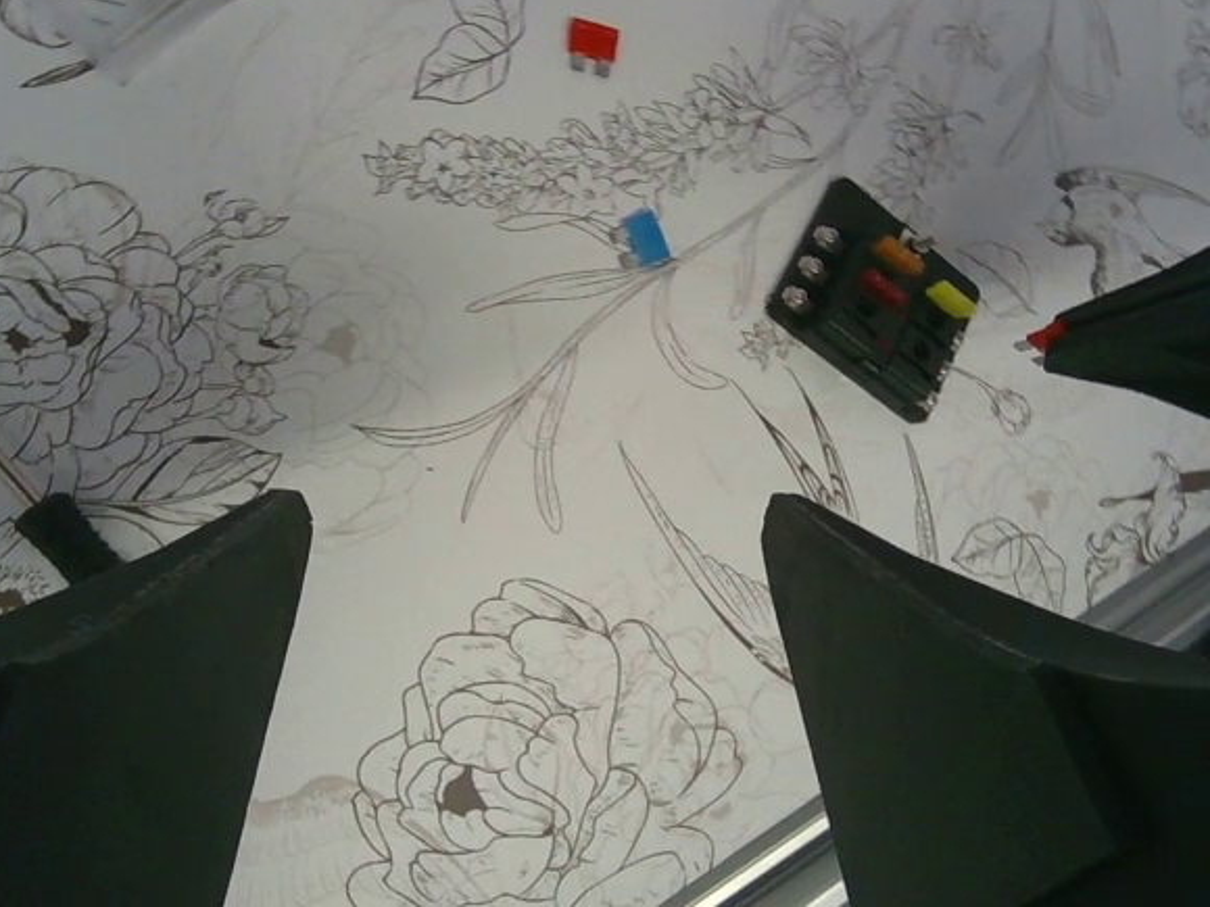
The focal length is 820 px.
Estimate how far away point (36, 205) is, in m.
0.24
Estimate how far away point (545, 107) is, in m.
0.30
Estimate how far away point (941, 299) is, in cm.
31.9
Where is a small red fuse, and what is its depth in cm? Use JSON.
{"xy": [595, 40], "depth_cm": 30.4}
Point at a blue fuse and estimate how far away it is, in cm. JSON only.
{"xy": [641, 234], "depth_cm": 30.4}
